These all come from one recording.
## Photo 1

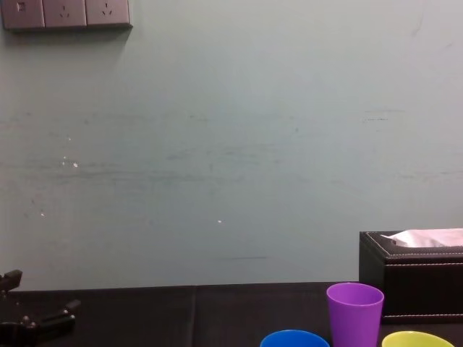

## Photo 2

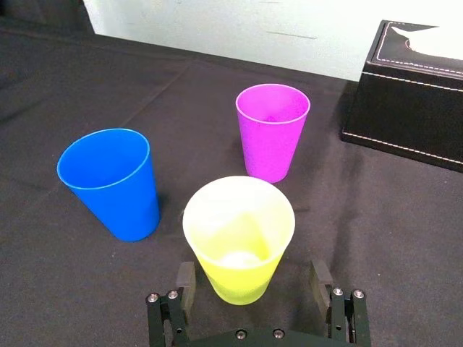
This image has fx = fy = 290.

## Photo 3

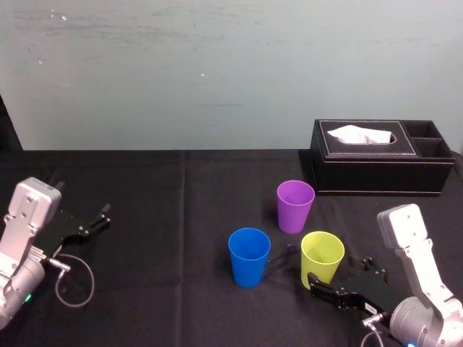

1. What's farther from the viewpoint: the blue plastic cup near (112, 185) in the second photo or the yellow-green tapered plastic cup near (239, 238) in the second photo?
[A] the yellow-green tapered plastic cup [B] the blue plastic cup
A
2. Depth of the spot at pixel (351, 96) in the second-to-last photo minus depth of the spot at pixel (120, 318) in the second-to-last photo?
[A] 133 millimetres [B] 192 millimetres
B
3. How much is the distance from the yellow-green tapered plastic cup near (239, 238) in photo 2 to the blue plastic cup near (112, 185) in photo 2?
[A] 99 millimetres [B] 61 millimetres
A
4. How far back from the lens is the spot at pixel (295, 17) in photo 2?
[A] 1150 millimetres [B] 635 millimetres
B
